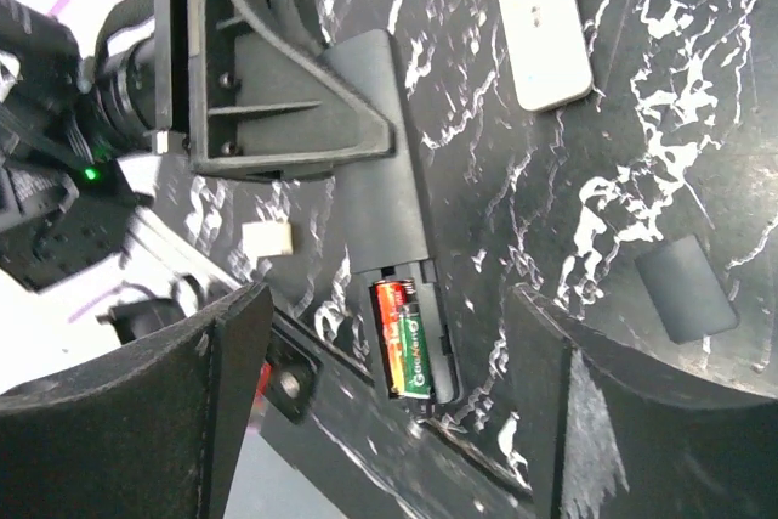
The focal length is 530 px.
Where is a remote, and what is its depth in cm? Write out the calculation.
Pixel: (552, 75)
Edge pixels: (503, 26), (578, 11)
Apparent span = √((578 - 503)² + (26 - 11)²) = 76 px
Physical span ≈ 5.1 cm
Distance = focal length × physical span / apparent span = 530 × 5.1 / 76 = 35.6 cm
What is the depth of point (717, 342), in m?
0.30
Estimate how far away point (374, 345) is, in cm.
21.0
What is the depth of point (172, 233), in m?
0.67
